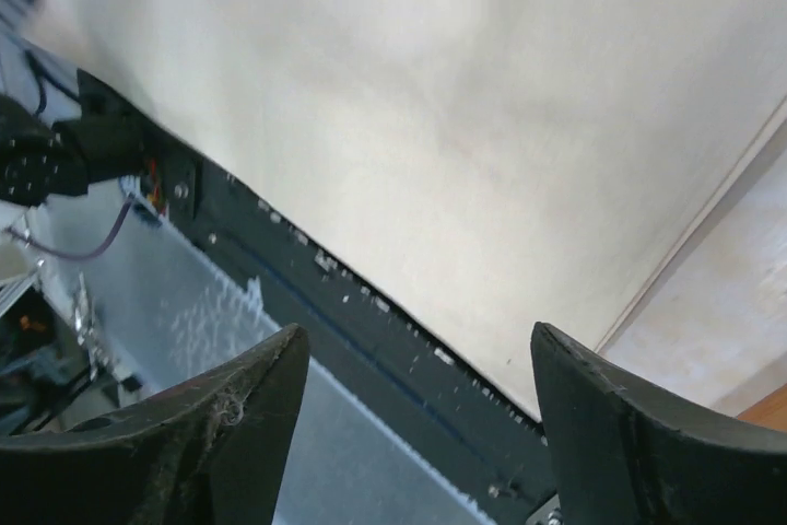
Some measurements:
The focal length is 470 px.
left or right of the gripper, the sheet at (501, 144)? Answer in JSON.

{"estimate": "right"}

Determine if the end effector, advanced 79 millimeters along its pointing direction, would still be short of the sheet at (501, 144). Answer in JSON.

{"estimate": true}

